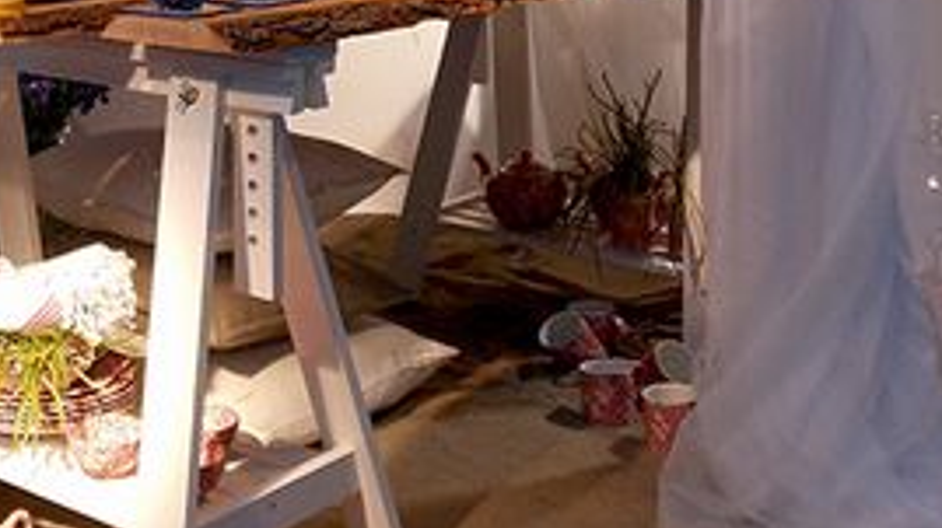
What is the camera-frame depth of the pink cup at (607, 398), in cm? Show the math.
Edge pixels: (607, 358), (607, 429)
Physical size parallel to the image plane ≈ 12.5 cm
Size in the image = 429 - 358 = 71 px
Focal length ≈ 2070 px
Depth = focal length * physical size / size in the image = 2070 * 12.5 / 71 = 364.4 cm
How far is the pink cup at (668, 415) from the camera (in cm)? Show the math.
Edge pixels: (665, 381), (665, 456)
Physical size parallel to the image plane ≈ 12.7 cm
Size in the image = 456 - 381 = 75 px
Depth = focal length * physical size / size in the image = 2070 * 12.7 / 75 = 350.5 cm
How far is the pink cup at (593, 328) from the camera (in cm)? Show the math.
Edge pixels: (594, 304), (594, 357)
Physical size parallel to the image plane ≈ 10.2 cm
Size in the image = 357 - 304 = 53 px
Depth = focal length * physical size / size in the image = 2070 * 10.2 / 53 = 398.4 cm
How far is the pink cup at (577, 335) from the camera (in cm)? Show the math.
Edge pixels: (537, 340), (606, 340)
Physical size parallel to the image plane ≈ 13.4 cm
Size in the image = 606 - 537 = 69 px
Depth = focal length * physical size / size in the image = 2070 * 13.4 / 69 = 402.0 cm
